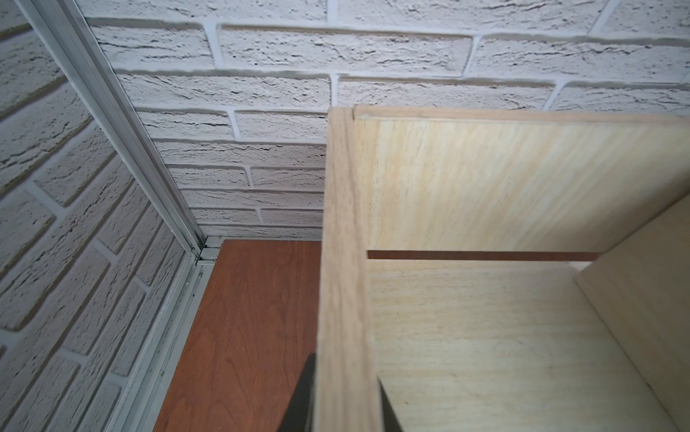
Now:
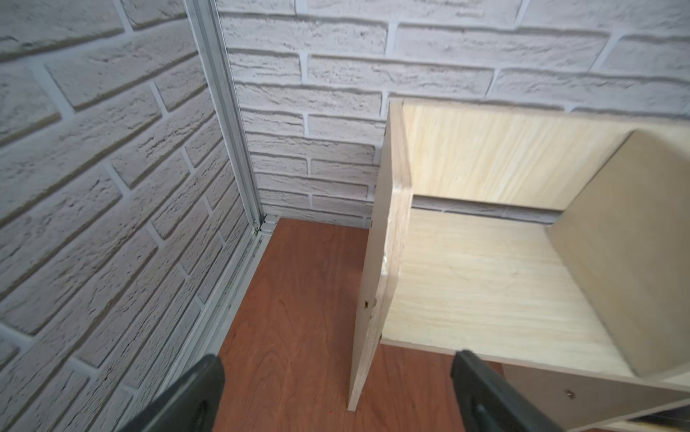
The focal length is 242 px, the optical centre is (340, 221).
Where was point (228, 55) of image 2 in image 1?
[91, 30]
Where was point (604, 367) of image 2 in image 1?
out of view
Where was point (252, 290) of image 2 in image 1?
[189, 350]
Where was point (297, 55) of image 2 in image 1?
[199, 26]
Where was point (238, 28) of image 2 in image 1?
out of view
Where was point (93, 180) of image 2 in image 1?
out of view
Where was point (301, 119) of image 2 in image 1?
[226, 117]
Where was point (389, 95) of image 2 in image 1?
[340, 78]
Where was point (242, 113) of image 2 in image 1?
[139, 115]
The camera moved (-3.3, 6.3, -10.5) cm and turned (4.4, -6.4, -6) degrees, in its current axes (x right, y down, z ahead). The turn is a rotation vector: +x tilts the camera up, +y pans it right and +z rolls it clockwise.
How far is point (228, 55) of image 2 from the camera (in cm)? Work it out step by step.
Match in image 1: (91, 30)
Lens distortion: small, but non-square pixels can throw off triangulation
Depth ≈ 43.3 cm
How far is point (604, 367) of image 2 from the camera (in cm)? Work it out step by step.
Match in image 1: out of view, so can't triangulate
Depth ≈ 18.3 cm
